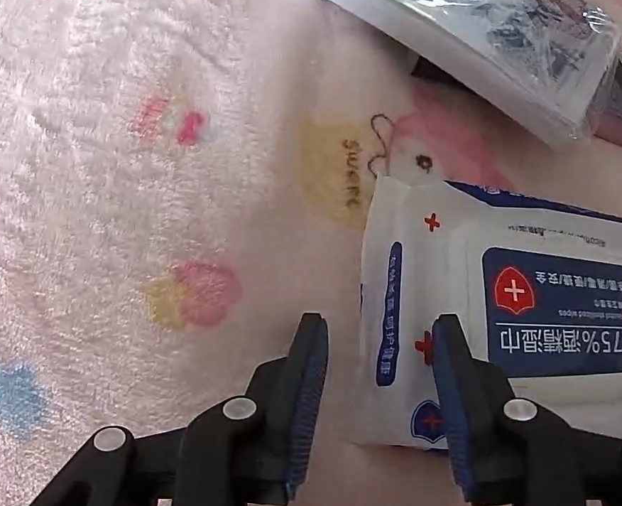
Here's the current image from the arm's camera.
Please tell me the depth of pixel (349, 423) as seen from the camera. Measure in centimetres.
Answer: approximately 11.4 cm
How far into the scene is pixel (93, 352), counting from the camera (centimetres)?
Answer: approximately 10.2 cm
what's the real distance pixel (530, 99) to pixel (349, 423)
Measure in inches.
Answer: approximately 5.1 in
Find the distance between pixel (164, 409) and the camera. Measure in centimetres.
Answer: approximately 10.1 cm
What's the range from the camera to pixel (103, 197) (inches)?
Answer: approximately 4.7 in
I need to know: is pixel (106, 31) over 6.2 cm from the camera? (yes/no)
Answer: yes
